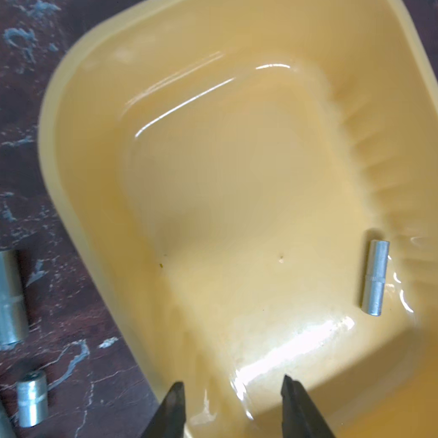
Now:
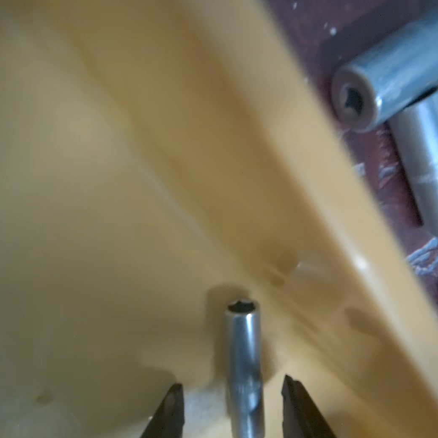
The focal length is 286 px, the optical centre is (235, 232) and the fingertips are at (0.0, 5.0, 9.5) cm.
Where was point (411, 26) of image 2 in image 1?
out of view
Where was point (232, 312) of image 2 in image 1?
[377, 237]
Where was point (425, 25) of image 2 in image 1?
out of view
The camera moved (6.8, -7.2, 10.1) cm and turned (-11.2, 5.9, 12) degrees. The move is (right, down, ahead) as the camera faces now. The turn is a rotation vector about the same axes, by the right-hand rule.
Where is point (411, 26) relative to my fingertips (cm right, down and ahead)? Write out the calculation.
Same point in image 1: out of view, so can't triangulate
Estimated depth ≈ 8.4 cm
Right of the camera ≈ 5.2 cm
Down from the camera ≈ -5.7 cm
Offset = (right, down, depth) - fingertips = (5.2, -5.7, 8.4) - (0.0, 5.0, 9.5) = (5.2, -10.7, -1.1) cm
Between the fingers? no
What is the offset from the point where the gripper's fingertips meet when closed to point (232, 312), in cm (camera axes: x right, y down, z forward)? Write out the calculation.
Same point in image 1: (377, 237)
Lens distortion: small
Corrected for the turn = (377, 237) rotated by (11.2, -5.9, -12) degrees = (337, 156)
Disparity in y = 156 - 312 = -156 px
Pixels from centre = 156 - 232 = -76 px
Depth = (focal length × move down - pixels from centre × move ahead) / disparity = (286 × (-7.2) - (-76) × 10.1) / (-156) = (-2059.2 - (-767.6)) / (-156) = -1291.6 / (-156) = 8.3 cm
Right of the camera = (x - centre x) × depth / focal length = (232 - 235) × 8.3 / 286 = -0.1 cm
Down from the camera = (y - centre y) × depth / focal length = (312 - 232) × 8.3 / 286 = 2.3 cm
Offset = (right, down, depth) - fingertips = (-0.1, 2.3, 8.3) - (0.0, 5.0, 9.5) = (-0.1, -2.7, -1.2) cm
Between the fingers? no
